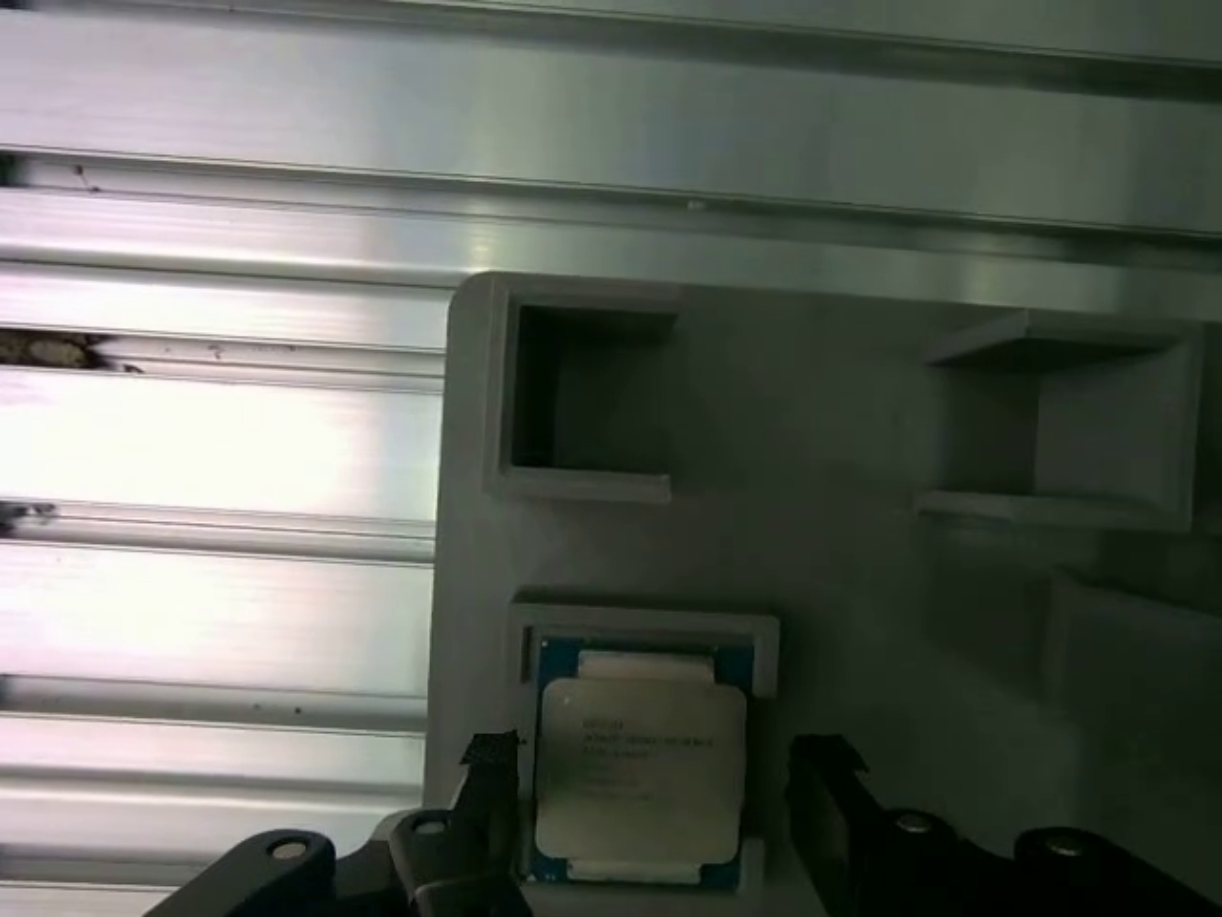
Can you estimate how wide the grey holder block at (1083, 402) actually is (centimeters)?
4.5 centimetres
